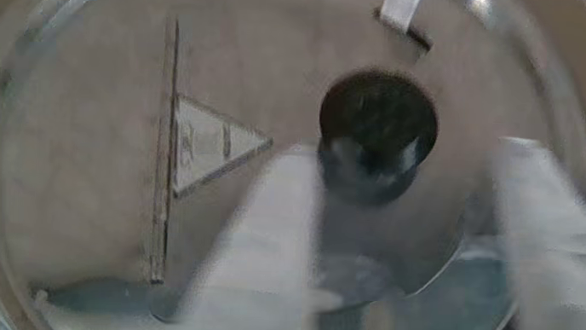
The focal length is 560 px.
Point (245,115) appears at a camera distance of 23cm.
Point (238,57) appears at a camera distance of 24cm.
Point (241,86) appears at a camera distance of 23cm.
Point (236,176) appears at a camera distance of 21cm.
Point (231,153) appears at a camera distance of 22cm.
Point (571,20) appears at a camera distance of 26cm.
